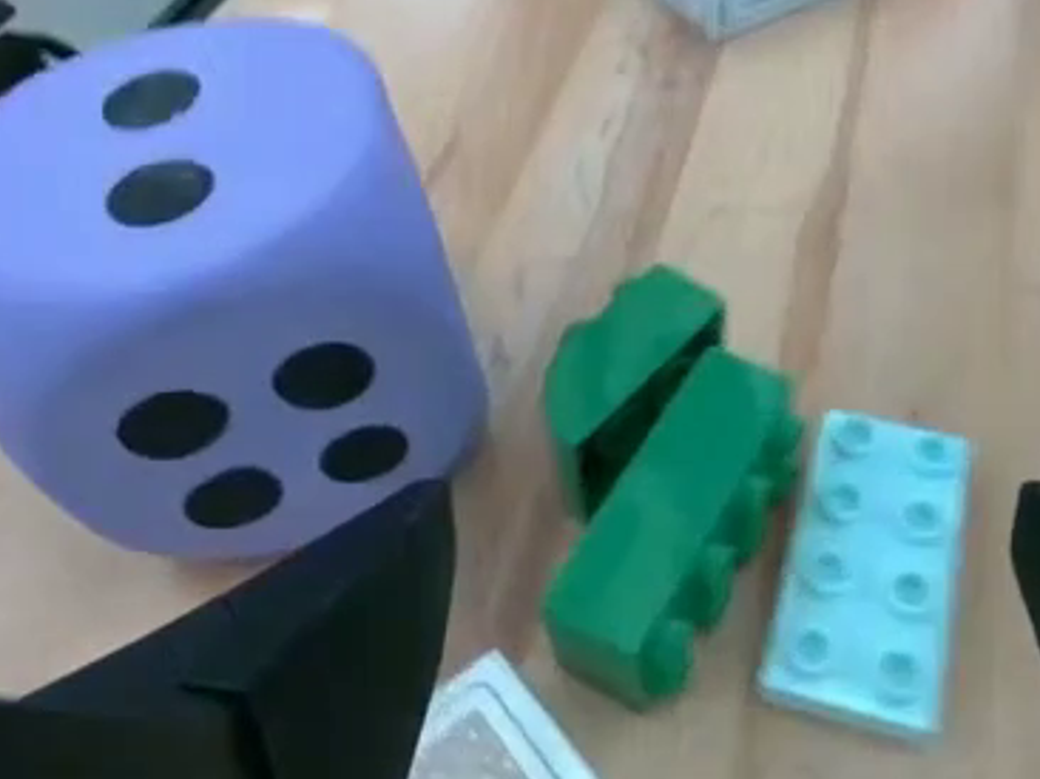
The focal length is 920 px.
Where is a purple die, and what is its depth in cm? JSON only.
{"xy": [203, 274], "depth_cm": 14.1}
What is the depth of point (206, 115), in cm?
16.0
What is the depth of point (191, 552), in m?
0.18
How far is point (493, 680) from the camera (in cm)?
16.1
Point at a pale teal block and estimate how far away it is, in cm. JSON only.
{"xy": [868, 570], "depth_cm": 18.1}
